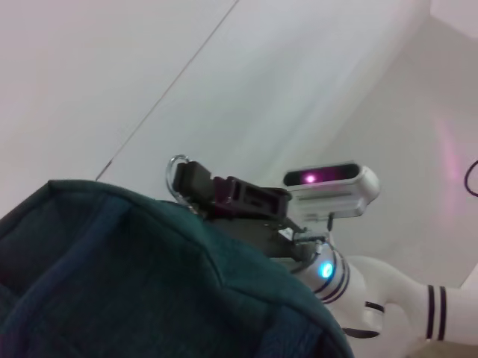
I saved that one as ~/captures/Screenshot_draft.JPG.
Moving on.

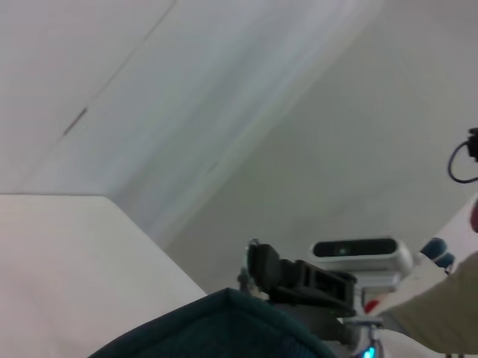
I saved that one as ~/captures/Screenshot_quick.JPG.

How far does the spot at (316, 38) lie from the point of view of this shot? The camera is 3.7 ft from the spot at (316, 38).
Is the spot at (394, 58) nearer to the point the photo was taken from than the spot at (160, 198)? Nope
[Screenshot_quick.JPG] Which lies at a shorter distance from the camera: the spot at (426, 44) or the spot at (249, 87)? The spot at (249, 87), it seems.
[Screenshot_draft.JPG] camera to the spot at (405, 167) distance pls Around 5.4 ft.
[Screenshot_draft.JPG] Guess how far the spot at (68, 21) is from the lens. 1.5 ft.
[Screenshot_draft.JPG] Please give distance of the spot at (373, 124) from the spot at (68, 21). Estimated: 4.6 ft.
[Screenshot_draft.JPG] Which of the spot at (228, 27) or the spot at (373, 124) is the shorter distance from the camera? The spot at (228, 27) is closest.
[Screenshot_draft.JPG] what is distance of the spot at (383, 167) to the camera Estimated at 5.5 ft.
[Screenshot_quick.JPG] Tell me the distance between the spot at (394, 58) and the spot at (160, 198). Around 3.1 ft.
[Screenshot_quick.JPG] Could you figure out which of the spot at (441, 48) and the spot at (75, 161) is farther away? Farther: the spot at (441, 48)
